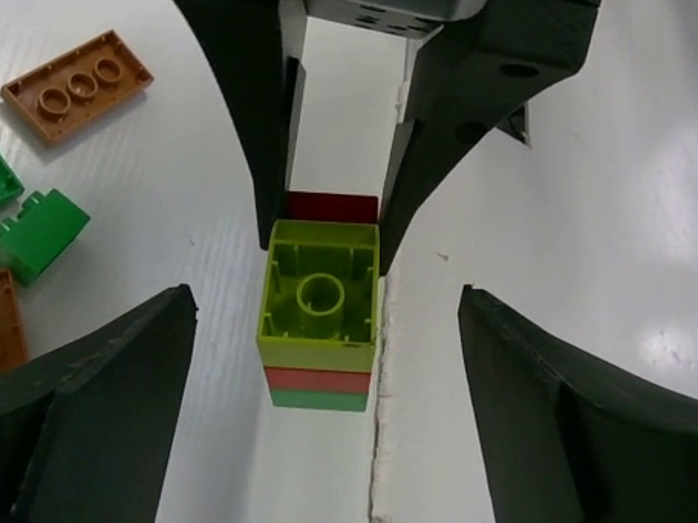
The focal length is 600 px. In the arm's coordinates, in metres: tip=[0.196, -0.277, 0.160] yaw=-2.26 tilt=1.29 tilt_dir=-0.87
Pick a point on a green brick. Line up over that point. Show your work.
Green brick: pixel (317, 324)
Where the gripper would land: (289, 319)
Error right in the image: about 0.007 m
Error up in the image: about -0.002 m
Image right, in the arm's axes = (cos(yaw), sin(yaw)) = (cos(-2.26), sin(-2.26)) = (-0.636, -0.772)
Image up, in the arm's axes = (-sin(yaw), cos(yaw)) = (0.772, -0.636)
Move = error right * image right + error up * image up = 0.007 * (-0.636, -0.772) + (-0.002) * (0.772, -0.636) = (-0.006, -0.004) m
Goal = tip + move = (0.196, -0.277) + (-0.006, -0.004) = (0.190, -0.281) m
Length of the move = sqrt((-0.006)^2 + (-0.004)^2) = 0.007 m
Lined up before moving (within 0.02 m)? 0.007 < 0.02, so yes
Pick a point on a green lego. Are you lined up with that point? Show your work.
Green lego: pixel (31, 240)
Where the gripper would land: (289, 319)
Error right in the image: about -0.062 m
Error up in the image: about 0.045 m
Image right, in the arm's axes = (cos(yaw), sin(yaw)) = (cos(-2.26), sin(-2.26)) = (-0.636, -0.772)
Image up, in the arm's axes = (-sin(yaw), cos(yaw)) = (0.772, -0.636)
Move = error right * image right + error up * image up = -0.062 * (-0.636, -0.772) + 0.045 * (0.772, -0.636) = (0.074, 0.019) m
Goal = tip + move = (0.196, -0.277) + (0.074, 0.019) = (0.270, -0.258) m
Length of the move = sqrt(0.074^2 + 0.019^2) = 0.076 m
Lined up (within 0.02 m)? 0.076 >= 0.02, so no
